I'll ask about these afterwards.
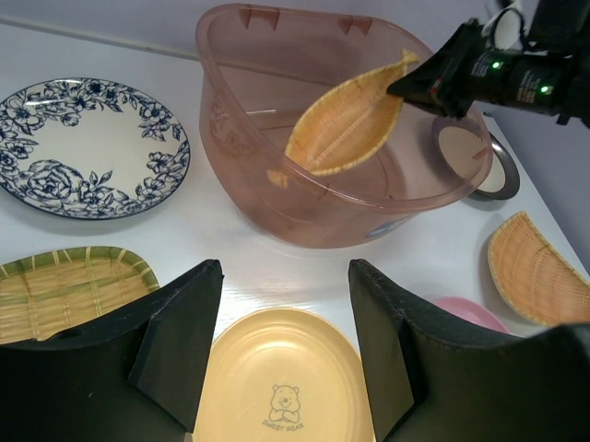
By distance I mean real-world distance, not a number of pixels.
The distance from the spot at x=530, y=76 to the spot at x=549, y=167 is 561mm.
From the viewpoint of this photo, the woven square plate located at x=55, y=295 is 335mm away.
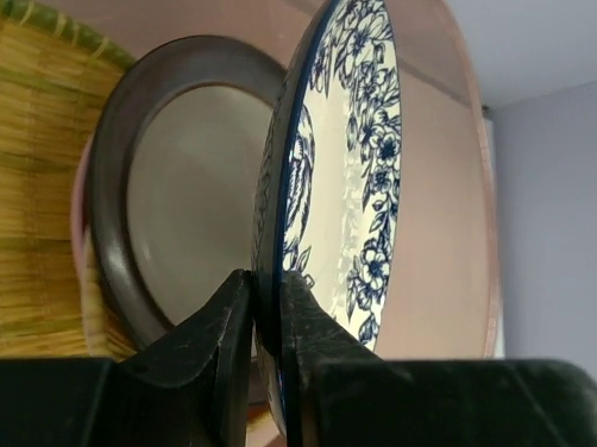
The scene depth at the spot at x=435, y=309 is 609mm.
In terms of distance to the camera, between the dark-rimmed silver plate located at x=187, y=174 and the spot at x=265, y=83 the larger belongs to the spot at x=265, y=83.
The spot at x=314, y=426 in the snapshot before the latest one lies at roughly 380mm from the camera.
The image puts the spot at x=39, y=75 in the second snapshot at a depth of 268mm.
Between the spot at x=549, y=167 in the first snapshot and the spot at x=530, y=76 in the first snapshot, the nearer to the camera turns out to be the spot at x=530, y=76 in the first snapshot.
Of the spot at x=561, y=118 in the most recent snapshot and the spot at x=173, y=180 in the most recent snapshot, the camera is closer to the spot at x=173, y=180 in the most recent snapshot.
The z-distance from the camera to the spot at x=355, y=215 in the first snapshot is 404mm.
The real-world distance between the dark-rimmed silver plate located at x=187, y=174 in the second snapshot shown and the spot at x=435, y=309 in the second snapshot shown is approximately 437mm.
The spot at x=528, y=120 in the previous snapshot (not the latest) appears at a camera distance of 854mm.
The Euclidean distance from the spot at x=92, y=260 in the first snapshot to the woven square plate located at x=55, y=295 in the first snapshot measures 44mm.
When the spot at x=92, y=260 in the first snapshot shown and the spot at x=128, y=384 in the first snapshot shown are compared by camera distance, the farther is the spot at x=92, y=260 in the first snapshot shown.
